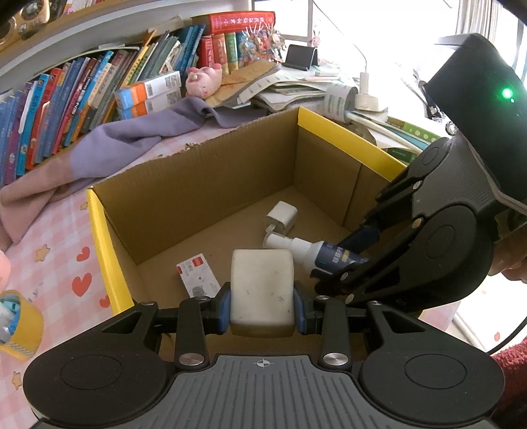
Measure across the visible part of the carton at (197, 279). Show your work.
Actual span ≈ 3.1 cm
Endpoints: (184, 286), (212, 272)
Span in pixels = √((212 − 184)² + (286 − 272)²) = 31 px
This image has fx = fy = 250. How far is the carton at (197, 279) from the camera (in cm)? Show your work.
Depth = focal length × actual span / span in pixels = 250 × 3.1 / 31 = 25.0 cm
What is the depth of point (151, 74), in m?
0.446
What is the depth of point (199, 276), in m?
0.235
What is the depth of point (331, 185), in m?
0.278
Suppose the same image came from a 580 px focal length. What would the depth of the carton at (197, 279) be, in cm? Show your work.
Depth = focal length × actual span / span in pixels = 580 × 3.1 / 31 = 58.0 cm
